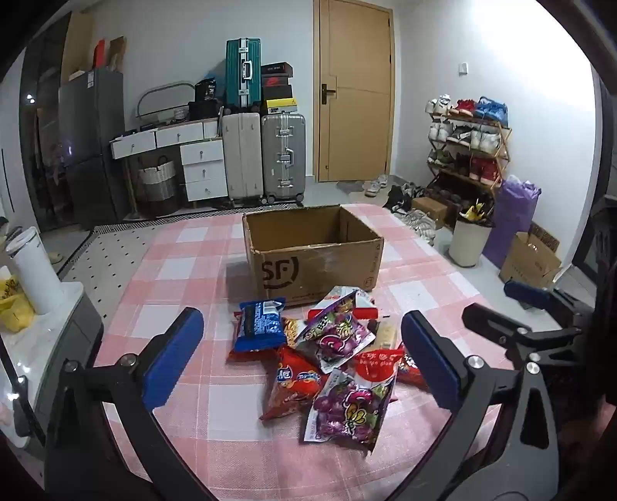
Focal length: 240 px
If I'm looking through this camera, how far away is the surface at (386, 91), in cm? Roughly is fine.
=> Looks like 239 cm.
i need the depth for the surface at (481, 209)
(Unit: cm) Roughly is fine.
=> It's roughly 129 cm from the lens.
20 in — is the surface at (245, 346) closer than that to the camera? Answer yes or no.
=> yes
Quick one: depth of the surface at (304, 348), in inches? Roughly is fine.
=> The surface at (304, 348) sits about 12 in away.
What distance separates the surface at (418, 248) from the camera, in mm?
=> 654 mm or so.
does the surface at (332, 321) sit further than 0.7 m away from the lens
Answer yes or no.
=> no
